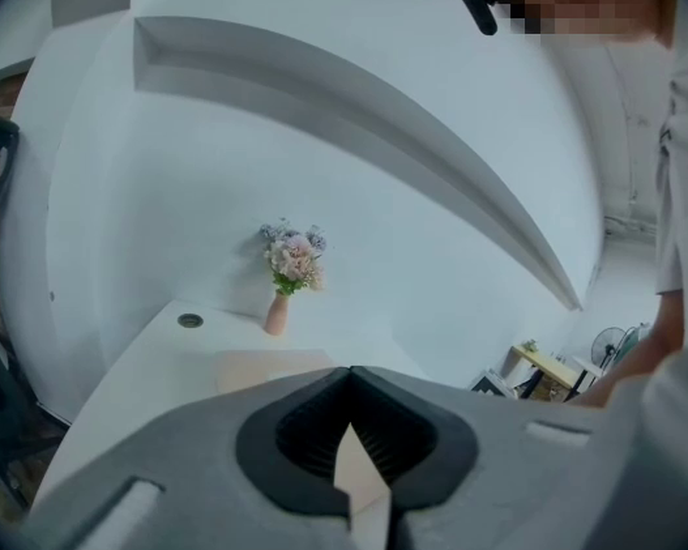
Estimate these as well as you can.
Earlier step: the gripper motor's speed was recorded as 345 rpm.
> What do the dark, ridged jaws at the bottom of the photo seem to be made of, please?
They seem to be made of black rubber or soft plastic.
> Estimate the camera's range to the surface at <424, 350>. I need it in cm. Answer in a sentence.
In camera coordinates, the surface at <424, 350> has a depth of 90.7cm.
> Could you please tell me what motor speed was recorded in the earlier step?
345 rpm
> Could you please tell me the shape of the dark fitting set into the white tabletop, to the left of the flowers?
It is round.
> Compare the depth of the surface at <473, 278> and the surface at <505, 298>; which is closer to the camera? Answer in a sentence.
Of the surface at <473, 278> and the surface at <505, 298>, the camera is closer to the surface at <473, 278>.
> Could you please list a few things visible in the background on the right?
A fan, a desk and a small plant
> What is the depth value of the point at <266, 367>? I need it in cm. Answer in a sentence.
The estimated depth of the point at <266, 367> from the camera is 41.6cm.
